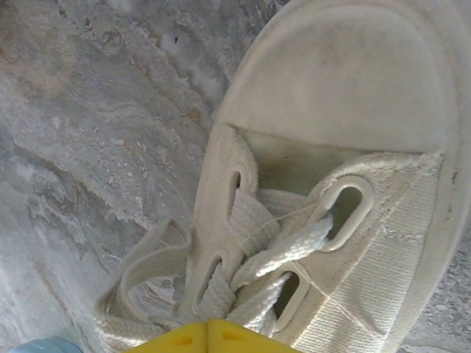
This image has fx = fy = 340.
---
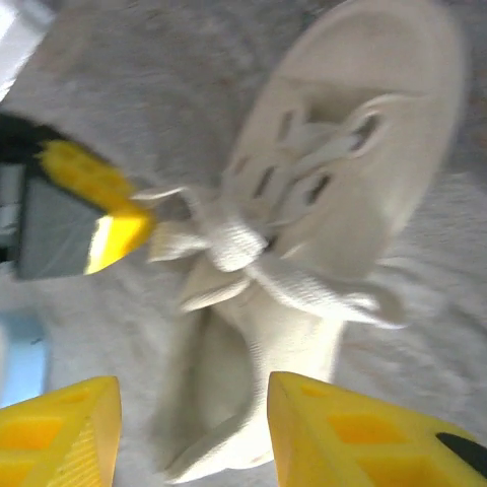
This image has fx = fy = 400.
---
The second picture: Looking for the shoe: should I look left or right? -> Right.
